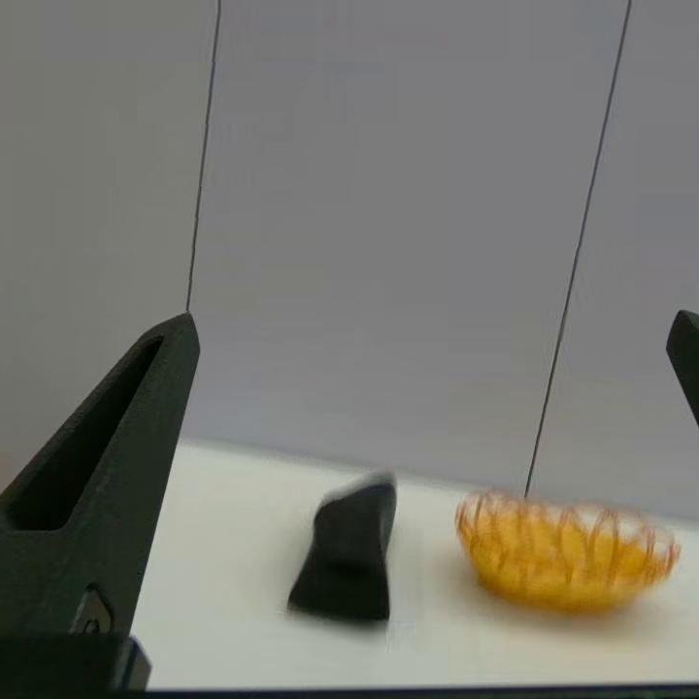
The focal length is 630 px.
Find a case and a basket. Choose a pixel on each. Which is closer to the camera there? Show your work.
Case: at (349, 561), depth ≈ 44.0 cm
Basket: at (566, 550), depth ≈ 54.2 cm
Compare the depths: 44.0 < 54.2
Closer: case
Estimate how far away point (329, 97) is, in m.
0.636
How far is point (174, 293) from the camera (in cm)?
68.4
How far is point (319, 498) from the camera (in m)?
0.624
